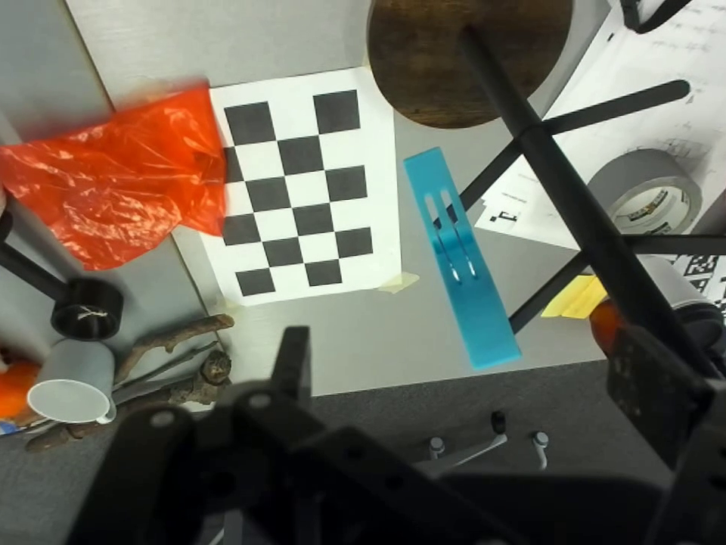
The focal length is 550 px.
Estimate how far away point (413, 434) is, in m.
2.180
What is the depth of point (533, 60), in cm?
47.5
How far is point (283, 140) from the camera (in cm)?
52.5
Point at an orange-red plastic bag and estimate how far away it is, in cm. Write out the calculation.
Position in the image: (122, 180)
Edges: (35, 214), (223, 156)
Size in the image = sqrt((223 - 35)^2 + (214 - 156)^2) = 197 px
Actual size: about 18.4 cm
Depth = focal length * actual size / size in the image = 550 * 18.4 / 197 = 51.4 cm
